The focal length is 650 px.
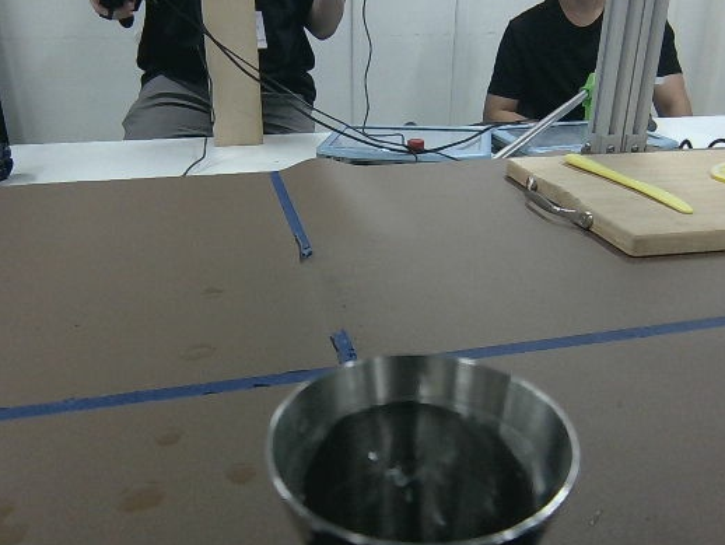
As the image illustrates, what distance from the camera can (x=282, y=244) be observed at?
19.71 inches

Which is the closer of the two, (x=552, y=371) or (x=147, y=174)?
(x=552, y=371)

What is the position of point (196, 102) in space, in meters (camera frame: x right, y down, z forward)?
(-0.370, -0.379, 1.465)

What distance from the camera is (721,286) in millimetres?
429

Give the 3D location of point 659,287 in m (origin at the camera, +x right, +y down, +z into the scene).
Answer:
(0.197, 0.010, 0.427)

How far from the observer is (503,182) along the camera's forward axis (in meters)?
0.654

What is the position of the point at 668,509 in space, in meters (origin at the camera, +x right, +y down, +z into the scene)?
(0.117, 0.090, 0.245)

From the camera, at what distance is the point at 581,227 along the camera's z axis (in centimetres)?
53.1

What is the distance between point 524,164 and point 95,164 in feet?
2.575

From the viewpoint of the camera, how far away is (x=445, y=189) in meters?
0.634

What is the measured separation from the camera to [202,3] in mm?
1154

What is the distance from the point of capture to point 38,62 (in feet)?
7.297

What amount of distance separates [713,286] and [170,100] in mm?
1255

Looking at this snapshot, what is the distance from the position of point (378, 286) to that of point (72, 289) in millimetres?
199

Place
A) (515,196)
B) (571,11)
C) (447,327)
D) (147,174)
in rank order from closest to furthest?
(447,327)
(515,196)
(147,174)
(571,11)

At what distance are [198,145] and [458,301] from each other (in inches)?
38.10

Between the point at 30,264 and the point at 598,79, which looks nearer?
the point at 30,264

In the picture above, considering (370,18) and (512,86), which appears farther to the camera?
(370,18)

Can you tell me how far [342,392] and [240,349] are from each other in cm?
15.8

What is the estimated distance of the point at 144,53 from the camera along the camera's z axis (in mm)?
1541

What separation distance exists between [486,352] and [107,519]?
201mm

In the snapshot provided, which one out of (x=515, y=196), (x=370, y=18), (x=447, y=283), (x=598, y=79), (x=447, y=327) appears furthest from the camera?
(x=370, y=18)

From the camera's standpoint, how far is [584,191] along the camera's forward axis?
56.2cm
